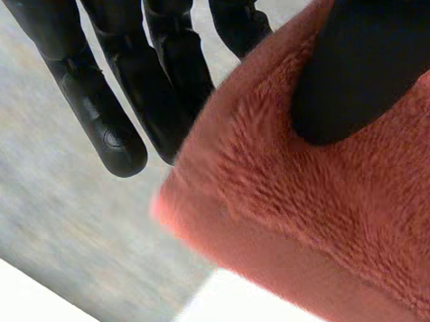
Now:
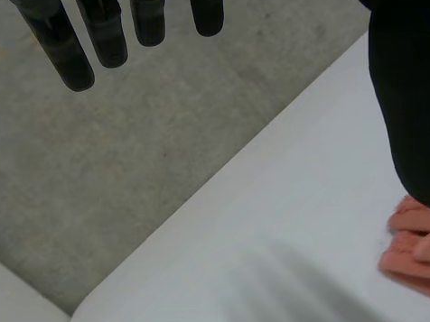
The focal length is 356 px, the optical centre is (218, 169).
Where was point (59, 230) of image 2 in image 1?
[129, 257]
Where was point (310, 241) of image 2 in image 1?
out of view
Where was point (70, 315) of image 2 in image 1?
out of view
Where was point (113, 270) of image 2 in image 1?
[195, 296]
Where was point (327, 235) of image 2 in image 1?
out of view
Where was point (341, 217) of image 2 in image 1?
out of view
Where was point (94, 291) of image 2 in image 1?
out of view
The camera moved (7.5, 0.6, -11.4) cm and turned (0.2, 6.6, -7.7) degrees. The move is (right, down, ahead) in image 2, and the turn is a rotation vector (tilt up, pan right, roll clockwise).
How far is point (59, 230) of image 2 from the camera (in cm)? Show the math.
Same point in image 1: (129, 257)
Lens distortion: small
Without the rotation = (129, 257) rotated by (-0.2, -6.6, 7.7) degrees = (72, 246)
Parallax in y = 246 − 230 = 16 px
Pixels from centre = 246 − 169 = 77 px
Depth = (focal length × move down − pixels from centre × move ahead) / parallax = (356 × 0.6 − 77 × (-11.4)) / 16 = (213.6 − (-877.8)) / 16 = 1091.4 / 16 = 68.2 cm
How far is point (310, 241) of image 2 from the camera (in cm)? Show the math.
Same point in image 1: out of view, so can't triangulate
Depth by eye ≈ 35.5 cm
